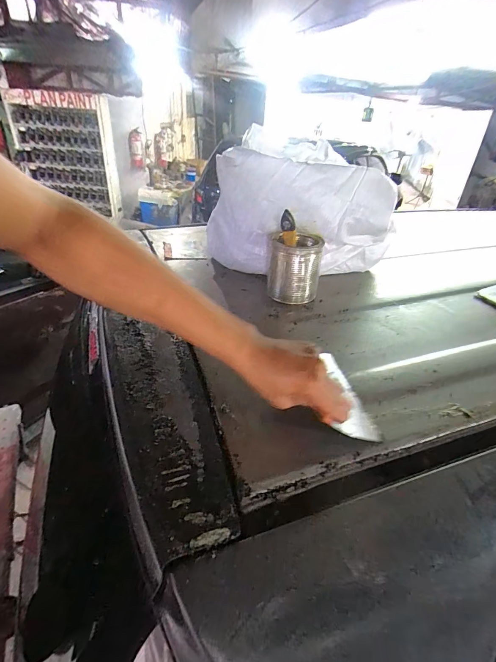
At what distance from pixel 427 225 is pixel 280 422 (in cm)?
138.3

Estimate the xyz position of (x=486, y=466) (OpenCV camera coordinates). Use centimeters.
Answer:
(27.3, 15.5, 38.5)

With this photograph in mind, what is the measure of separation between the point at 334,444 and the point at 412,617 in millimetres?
161

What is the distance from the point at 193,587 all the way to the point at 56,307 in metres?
2.733

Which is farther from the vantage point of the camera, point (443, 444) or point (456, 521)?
point (443, 444)

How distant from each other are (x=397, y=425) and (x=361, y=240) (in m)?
0.371

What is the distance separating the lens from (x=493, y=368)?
517mm

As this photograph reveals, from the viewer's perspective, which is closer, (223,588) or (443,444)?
(223,588)

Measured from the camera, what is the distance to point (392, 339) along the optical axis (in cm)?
56.1

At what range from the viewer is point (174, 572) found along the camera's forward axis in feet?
0.971

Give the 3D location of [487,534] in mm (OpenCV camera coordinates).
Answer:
(241, 205, 341)

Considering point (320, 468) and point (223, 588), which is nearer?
point (223, 588)

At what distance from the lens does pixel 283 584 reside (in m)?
0.296

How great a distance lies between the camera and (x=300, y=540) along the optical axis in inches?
12.58

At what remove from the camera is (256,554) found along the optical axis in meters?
0.308

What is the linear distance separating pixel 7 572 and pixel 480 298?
1.408m

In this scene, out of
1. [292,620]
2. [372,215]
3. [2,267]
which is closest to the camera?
[292,620]

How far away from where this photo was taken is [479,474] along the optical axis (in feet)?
1.237

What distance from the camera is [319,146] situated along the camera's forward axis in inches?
31.49

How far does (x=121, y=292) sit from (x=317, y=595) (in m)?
0.329

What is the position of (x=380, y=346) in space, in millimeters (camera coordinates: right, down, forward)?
(215, 24, 547)

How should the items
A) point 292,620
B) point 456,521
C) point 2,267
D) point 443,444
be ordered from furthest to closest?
point 2,267
point 443,444
point 456,521
point 292,620

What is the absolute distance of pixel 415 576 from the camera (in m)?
0.314
